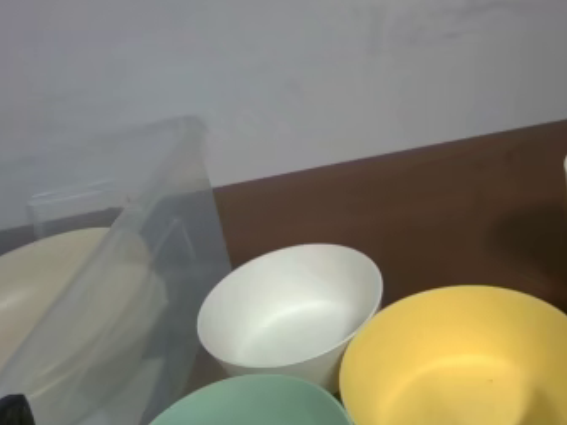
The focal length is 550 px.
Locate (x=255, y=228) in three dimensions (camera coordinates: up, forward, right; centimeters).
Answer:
(-1.6, 54.2, -2.7)

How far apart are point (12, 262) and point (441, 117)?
1.445 feet

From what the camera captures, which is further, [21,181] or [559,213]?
[21,181]

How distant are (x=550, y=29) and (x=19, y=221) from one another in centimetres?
52.9

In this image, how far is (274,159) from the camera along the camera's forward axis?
2.081 feet

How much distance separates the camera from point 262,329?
0.392 meters

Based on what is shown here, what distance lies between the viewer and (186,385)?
37.1cm

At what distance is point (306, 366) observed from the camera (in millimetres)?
301

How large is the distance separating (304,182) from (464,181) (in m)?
0.173

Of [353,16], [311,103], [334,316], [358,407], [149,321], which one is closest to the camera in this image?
[358,407]

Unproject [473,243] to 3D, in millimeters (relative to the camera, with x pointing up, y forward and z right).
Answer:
(-25, 426, 150)

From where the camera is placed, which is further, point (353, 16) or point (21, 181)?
point (353, 16)

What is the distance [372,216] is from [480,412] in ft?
0.790

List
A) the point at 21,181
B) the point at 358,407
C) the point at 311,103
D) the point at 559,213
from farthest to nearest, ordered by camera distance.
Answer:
the point at 311,103
the point at 21,181
the point at 559,213
the point at 358,407

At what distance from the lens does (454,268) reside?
1.330 feet

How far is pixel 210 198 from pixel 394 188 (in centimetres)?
20.1

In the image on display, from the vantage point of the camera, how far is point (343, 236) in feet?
1.598

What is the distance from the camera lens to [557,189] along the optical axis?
0.461m

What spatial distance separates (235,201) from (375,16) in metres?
0.242

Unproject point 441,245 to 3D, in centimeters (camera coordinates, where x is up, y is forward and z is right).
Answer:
(-2.7, 43.8, 12.8)

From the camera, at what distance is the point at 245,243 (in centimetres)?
52.1

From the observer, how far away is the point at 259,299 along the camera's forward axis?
39.3cm

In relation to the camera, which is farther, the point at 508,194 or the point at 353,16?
the point at 353,16
